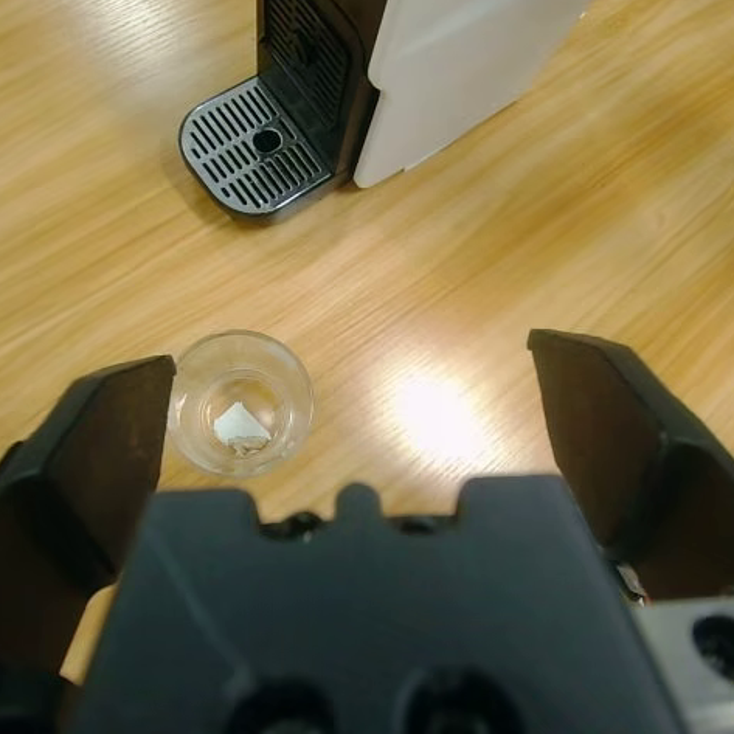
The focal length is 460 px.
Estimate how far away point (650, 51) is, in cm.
41.0
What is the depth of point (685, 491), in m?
0.077
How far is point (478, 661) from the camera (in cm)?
4.5
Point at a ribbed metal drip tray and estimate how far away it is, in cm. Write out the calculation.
Pixel: (249, 152)
Edge pixels: (208, 102), (287, 204)
Span in pixels = √((287 - 208)² + (204 - 102)²) = 129 px
Real span ≈ 8.2 cm
Depth = focal length · real span / span in pixels = 460 · 8.2 / 129 = 29.2 cm
